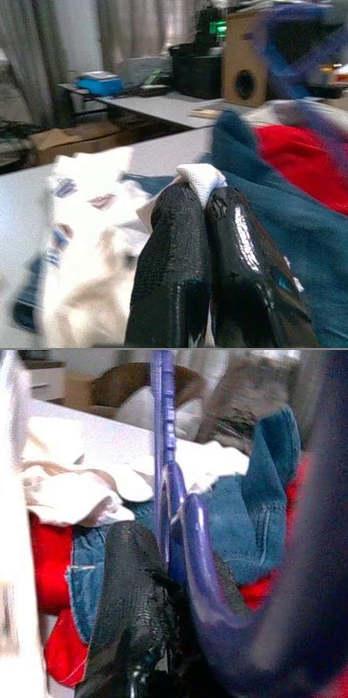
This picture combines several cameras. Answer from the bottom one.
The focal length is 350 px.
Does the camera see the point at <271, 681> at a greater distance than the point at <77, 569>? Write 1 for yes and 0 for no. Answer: 0
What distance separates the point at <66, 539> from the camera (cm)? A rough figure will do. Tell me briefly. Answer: Estimated at 29 cm.
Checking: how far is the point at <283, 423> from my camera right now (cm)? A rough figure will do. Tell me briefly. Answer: 33 cm, roughly.
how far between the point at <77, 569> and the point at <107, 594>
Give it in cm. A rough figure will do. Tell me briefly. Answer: Estimated: 16 cm.
